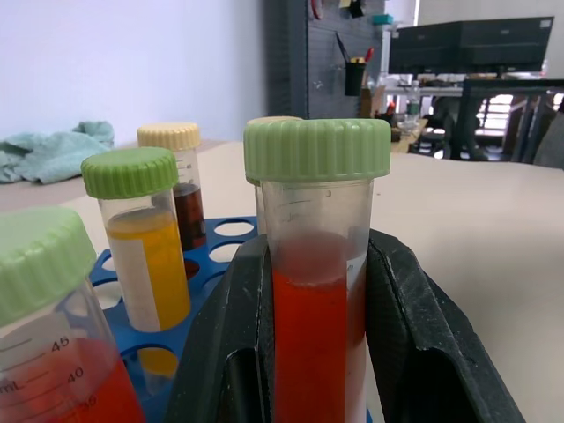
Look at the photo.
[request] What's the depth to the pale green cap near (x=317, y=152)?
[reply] 6.9 cm.
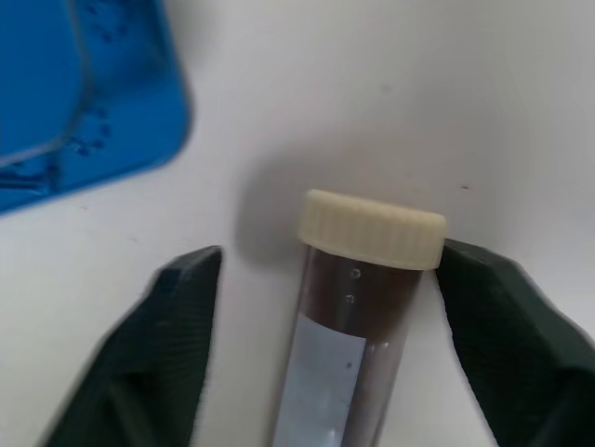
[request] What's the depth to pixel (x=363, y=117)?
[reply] 9.6 cm.
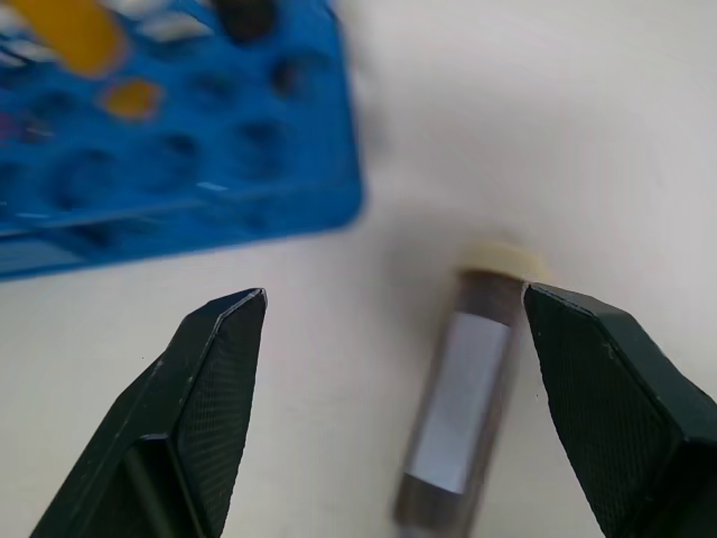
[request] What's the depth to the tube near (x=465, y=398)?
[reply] 14.6 cm.
